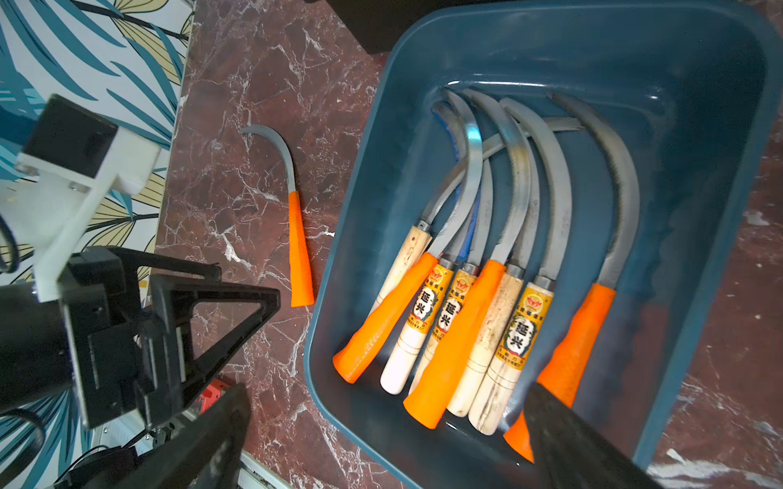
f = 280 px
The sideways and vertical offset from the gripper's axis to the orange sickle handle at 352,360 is 3.4 cm left and 13.5 cm down.
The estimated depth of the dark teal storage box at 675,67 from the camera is 19.5 cm.
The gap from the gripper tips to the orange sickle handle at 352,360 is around 19.4 cm.
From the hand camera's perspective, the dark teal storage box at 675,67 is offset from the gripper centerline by 10.4 cm up.
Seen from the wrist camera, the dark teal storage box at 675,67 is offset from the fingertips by 20.5 cm right.
